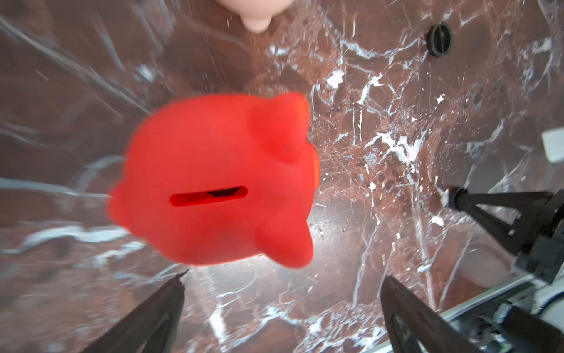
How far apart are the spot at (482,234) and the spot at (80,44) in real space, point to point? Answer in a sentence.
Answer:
Taking depth into account, the spot at (482,234) and the spot at (80,44) are 54.4 cm apart.
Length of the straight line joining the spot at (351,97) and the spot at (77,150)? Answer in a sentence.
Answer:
The vector from the spot at (351,97) to the spot at (77,150) has a length of 25.1 cm.
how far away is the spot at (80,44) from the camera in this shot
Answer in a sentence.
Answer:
From where the picture was taken, the spot at (80,44) is about 14.4 cm away.
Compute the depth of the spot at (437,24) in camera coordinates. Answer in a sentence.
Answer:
The spot at (437,24) has a depth from the camera of 23.3 cm.
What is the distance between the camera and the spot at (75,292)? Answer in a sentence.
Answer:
From the viewpoint of this photo, the spot at (75,292) is 16.2 cm away.
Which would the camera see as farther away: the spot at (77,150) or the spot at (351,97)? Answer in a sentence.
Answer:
Between the spot at (77,150) and the spot at (351,97), the greater distance from the camera belongs to the spot at (351,97).
